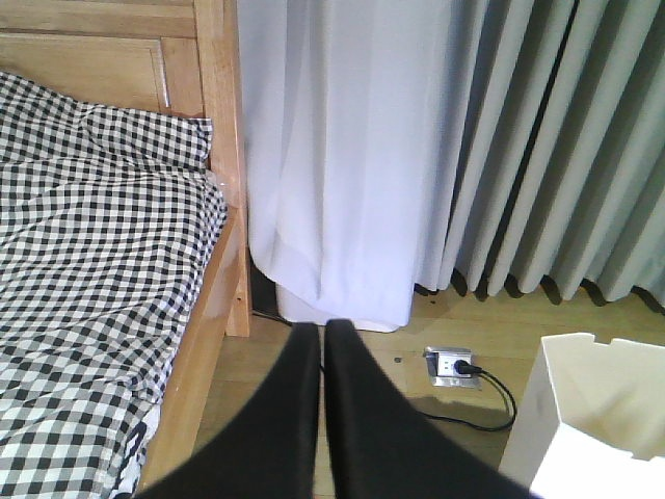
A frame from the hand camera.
(1) From the camera's point of view, which is nearer: the bin @ (x=592, y=416) or the spot at (x=80, y=300)?
Solution: the spot at (x=80, y=300)
(2) Give an estimate of the distance between the spot at (x=357, y=190) and the bin @ (x=592, y=416). Measure in centimetres.
Solution: about 61.0 centimetres
(3) How far does the spot at (x=455, y=375) lie from the point of view of this shot, in centimetres?
Solution: about 127.1 centimetres
